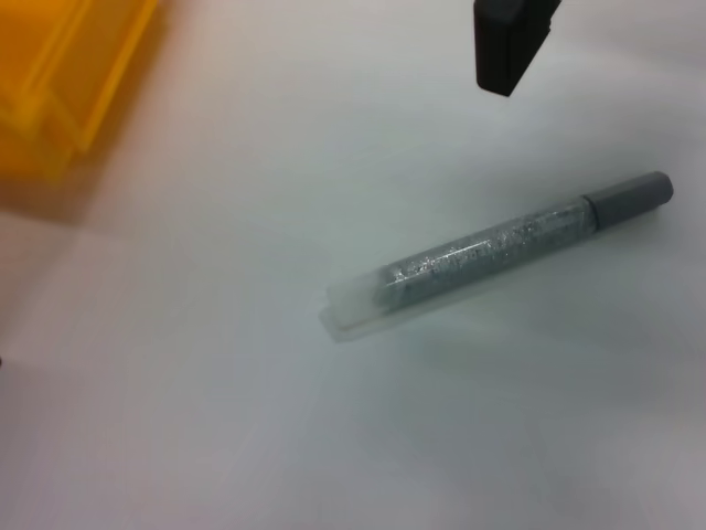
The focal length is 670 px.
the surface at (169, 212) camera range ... 247 mm
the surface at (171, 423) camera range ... 215 mm
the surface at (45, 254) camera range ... 239 mm
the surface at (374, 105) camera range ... 271 mm
